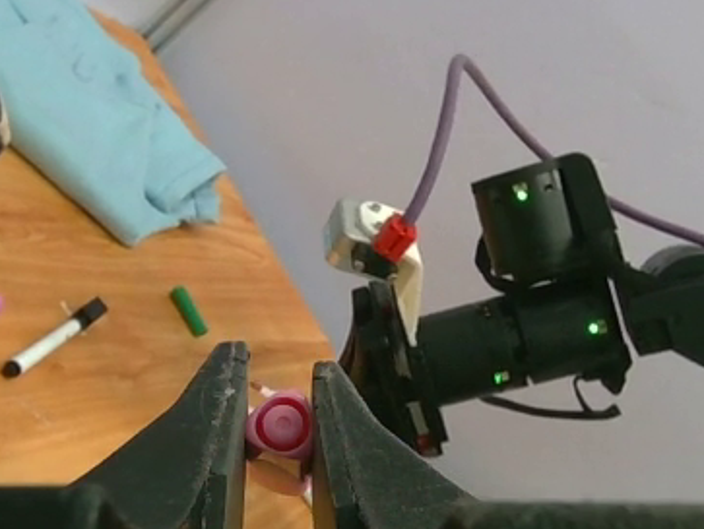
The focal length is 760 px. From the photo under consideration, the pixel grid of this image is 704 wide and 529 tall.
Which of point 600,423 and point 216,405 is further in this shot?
point 600,423

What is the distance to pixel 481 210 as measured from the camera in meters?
0.450

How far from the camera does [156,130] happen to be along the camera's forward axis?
67.1 cm

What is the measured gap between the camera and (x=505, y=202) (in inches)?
17.08

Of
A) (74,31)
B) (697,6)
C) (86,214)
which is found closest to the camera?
(86,214)

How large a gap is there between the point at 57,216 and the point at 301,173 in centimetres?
40.8

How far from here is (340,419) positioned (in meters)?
0.107

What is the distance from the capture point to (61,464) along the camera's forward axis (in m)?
0.380

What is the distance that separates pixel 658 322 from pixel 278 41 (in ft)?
2.084

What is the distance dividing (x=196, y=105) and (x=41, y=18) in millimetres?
334

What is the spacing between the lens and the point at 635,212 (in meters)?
0.643

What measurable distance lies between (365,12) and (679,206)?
397 millimetres

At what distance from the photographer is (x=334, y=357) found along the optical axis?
31.31 inches

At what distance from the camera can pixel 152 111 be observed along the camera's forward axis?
666 millimetres

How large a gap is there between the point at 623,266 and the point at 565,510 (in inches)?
16.38

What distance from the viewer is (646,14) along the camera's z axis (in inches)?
30.43

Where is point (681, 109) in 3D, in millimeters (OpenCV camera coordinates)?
(316, -149, 759)

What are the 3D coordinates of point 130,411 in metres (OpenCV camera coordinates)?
(-0.136, 0.091, 0.455)

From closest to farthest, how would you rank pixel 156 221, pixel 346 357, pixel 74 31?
pixel 346 357, pixel 156 221, pixel 74 31

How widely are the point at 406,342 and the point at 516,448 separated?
43.1 cm

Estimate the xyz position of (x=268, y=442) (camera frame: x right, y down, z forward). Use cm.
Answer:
(-1.4, 3.0, 12.4)

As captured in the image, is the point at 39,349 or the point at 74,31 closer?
the point at 39,349

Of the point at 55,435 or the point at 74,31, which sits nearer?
the point at 55,435
